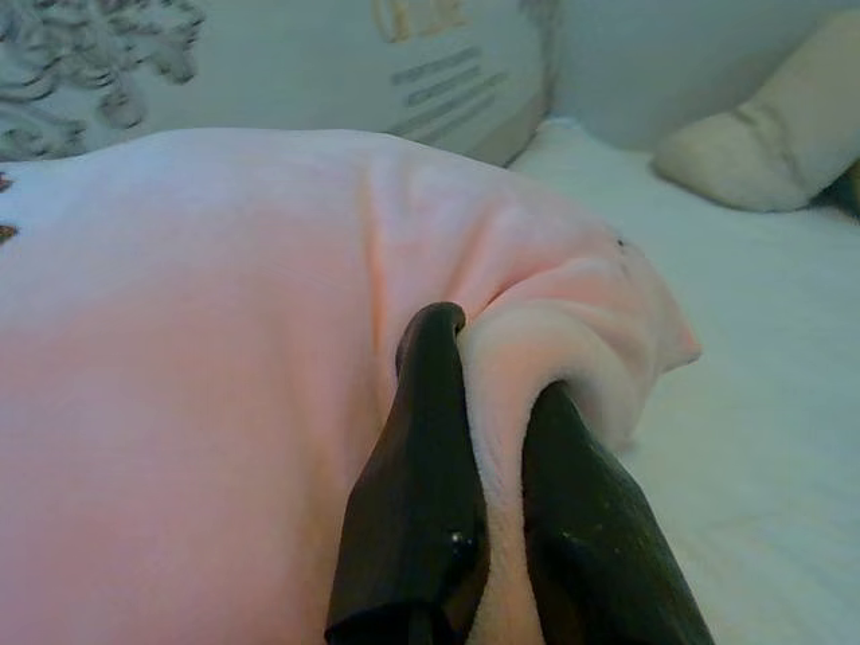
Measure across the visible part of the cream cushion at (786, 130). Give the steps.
Physical span ≈ 17.6 cm
Endpoints: (757, 90), (827, 185)
Span in the image = sqrt((827 - 757)^2 + (185 - 90)^2) = 118 px
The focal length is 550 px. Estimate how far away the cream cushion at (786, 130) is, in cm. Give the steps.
Distance = focal length * physical span / span in the image = 550 * 17.6 / 118 = 82.0 cm
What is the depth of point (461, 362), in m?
0.076
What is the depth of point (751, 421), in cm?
44.6
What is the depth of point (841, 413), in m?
0.471
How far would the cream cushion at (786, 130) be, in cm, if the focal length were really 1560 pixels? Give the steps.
Distance = focal length * physical span / span in the image = 1560 * 17.6 / 118 = 232.7 cm
